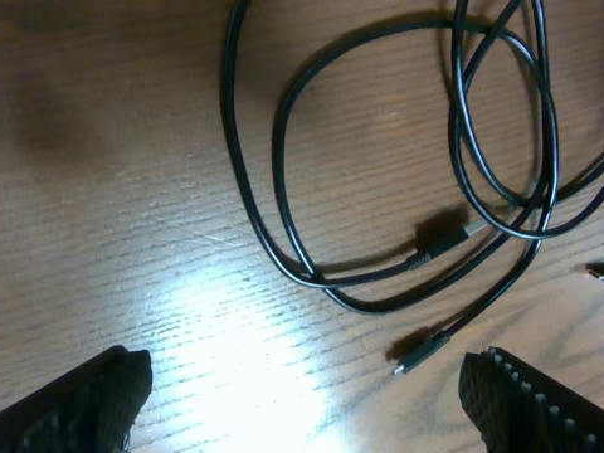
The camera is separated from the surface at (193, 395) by 18 cm.
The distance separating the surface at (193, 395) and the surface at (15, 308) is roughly 8 cm.
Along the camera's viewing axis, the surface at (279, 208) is 17 cm out.
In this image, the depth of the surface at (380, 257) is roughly 20 cm.
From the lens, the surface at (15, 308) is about 15 cm away.
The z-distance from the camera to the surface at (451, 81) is 18 cm.
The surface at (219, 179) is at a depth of 16 cm.
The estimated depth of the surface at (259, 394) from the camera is 19 cm.
